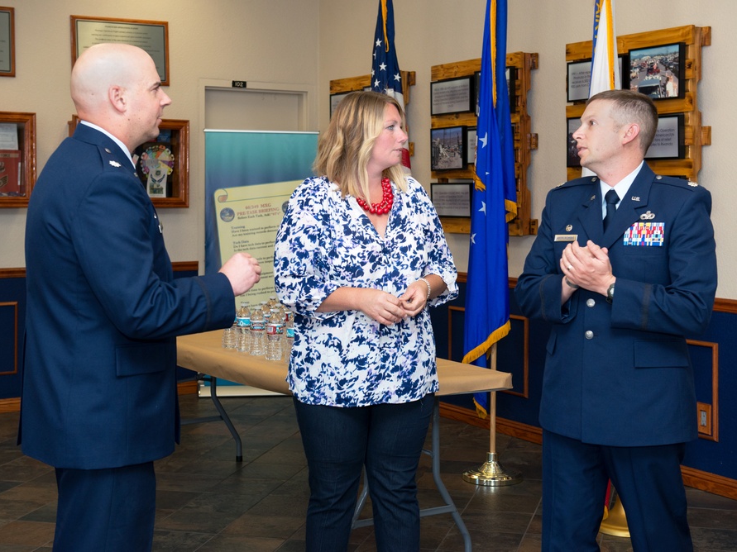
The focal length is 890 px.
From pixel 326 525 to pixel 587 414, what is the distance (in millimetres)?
821

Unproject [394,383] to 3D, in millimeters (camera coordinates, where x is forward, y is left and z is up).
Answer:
(2538, -73, -306)

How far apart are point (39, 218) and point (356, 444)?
109 centimetres

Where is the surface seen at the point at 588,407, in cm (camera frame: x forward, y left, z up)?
(243, -60, -36)

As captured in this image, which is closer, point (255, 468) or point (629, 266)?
point (629, 266)

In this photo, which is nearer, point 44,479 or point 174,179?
point 44,479

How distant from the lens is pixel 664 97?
4.40 meters

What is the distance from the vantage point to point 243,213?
6462 mm

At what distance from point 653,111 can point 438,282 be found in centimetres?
79

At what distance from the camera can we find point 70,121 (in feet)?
21.3

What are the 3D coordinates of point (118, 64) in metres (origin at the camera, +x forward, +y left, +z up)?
(2.05, 0.57, 0.49)

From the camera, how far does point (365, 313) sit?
250cm

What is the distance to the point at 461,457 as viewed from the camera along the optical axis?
5089 millimetres

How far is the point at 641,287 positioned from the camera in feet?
7.65

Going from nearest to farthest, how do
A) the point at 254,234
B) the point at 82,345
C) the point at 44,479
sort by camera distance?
1. the point at 82,345
2. the point at 44,479
3. the point at 254,234

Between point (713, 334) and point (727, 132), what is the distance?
98 centimetres

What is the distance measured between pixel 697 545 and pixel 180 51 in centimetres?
515

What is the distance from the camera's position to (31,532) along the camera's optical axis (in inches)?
154

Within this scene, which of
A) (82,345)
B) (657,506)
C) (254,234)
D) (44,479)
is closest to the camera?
(82,345)

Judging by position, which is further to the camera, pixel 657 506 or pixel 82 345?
pixel 657 506

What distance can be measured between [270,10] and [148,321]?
5756 millimetres

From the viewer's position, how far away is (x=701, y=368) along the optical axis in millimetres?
4386

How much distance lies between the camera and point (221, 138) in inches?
255
